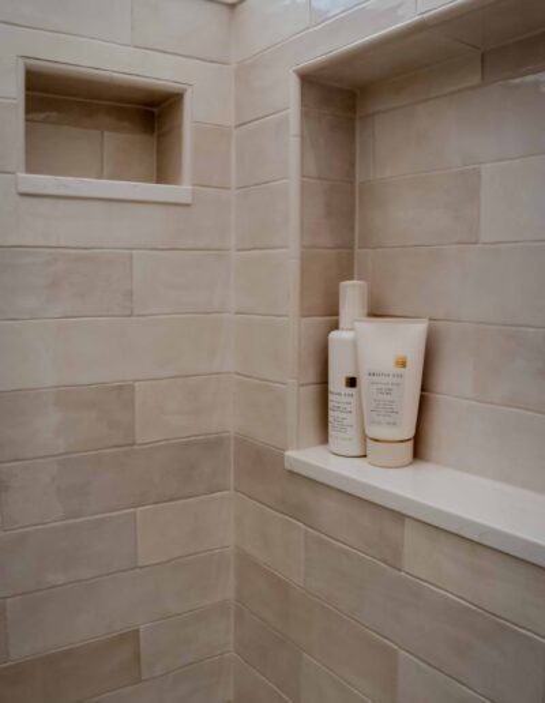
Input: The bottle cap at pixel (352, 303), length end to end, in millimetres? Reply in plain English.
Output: Measured end to end, the bottle cap at pixel (352, 303) is approximately 54 mm.
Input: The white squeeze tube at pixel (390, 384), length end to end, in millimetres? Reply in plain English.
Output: Measured end to end, the white squeeze tube at pixel (390, 384) is approximately 158 mm.
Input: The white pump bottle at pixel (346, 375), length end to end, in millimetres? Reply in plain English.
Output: Measured end to end, the white pump bottle at pixel (346, 375) is approximately 194 mm.
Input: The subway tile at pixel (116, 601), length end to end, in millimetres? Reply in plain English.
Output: Measured end to end, the subway tile at pixel (116, 601) is approximately 267 mm.
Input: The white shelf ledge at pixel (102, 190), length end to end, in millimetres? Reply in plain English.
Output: Measured end to end, the white shelf ledge at pixel (102, 190) is approximately 197 mm.
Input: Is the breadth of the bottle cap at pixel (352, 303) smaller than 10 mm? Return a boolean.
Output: false
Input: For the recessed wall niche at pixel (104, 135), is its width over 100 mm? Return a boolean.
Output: true
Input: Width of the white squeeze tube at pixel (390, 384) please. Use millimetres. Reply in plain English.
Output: A grasp on the white squeeze tube at pixel (390, 384) requires a jaw opening of about 65 mm.
